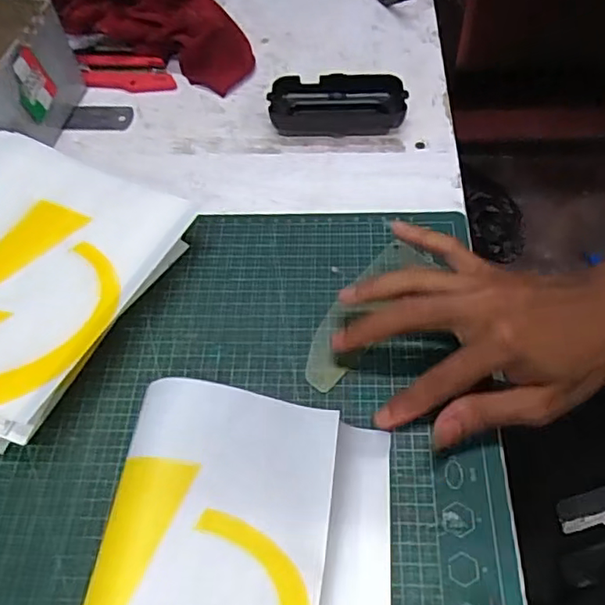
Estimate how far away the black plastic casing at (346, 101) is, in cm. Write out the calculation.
Endpoints: (267, 107), (407, 107)
Physical span ≈ 11.9 cm
Apparent span = 407 - 267 = 140 px
Focal length ≈ 580 px
Depth = focal length * physical span / apparent span = 580 * 11.9 / 140 = 49.3 cm
